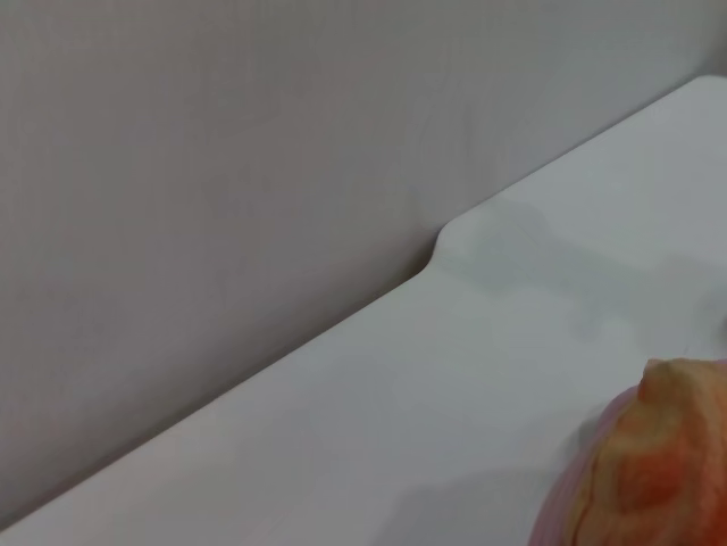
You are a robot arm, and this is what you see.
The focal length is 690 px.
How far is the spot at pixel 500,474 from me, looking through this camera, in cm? 33.6 centimeters.
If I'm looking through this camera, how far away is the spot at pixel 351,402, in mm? Looks like 366 millimeters.
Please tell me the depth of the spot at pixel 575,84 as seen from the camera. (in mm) About 504 millimeters from the camera.
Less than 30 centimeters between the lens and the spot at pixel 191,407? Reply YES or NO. NO
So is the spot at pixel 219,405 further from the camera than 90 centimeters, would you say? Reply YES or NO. NO
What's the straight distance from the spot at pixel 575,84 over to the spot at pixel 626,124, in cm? approx 11.0 centimeters
